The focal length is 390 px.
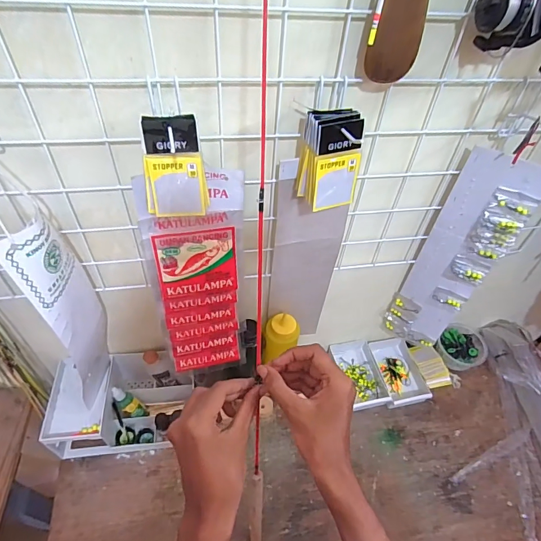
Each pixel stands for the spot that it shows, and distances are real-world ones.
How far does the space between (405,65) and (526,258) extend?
1.650 feet

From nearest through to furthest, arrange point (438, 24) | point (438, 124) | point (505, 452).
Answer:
point (438, 24) < point (438, 124) < point (505, 452)

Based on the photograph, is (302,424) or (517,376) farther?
(517,376)

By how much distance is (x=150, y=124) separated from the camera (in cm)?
37.2

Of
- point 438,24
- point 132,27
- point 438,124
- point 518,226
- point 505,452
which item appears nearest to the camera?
point 132,27

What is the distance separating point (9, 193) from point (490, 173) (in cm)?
56.4

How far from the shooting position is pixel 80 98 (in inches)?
15.06

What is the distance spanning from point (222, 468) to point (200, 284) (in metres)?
0.235

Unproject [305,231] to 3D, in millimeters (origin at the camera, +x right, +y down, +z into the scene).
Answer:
(48, -53, 529)

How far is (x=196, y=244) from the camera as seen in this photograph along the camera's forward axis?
1.604ft

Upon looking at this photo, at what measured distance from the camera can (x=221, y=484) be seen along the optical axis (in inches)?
13.81

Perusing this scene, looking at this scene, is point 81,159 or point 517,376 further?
point 517,376

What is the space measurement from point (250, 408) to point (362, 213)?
298mm

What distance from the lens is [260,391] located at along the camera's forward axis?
41.9 centimetres

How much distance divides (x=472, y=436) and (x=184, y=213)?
691 mm

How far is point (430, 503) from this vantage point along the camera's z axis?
663 mm

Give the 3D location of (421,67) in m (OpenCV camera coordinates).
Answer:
(0.162, -0.216, 0.417)

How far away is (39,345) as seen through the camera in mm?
687

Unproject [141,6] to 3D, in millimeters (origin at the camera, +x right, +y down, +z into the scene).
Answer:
(-106, -218, 332)

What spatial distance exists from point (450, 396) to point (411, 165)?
543 millimetres

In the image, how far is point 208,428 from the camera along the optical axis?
36.1 cm

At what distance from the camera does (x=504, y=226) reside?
50.7 cm

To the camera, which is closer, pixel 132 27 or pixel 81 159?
pixel 132 27
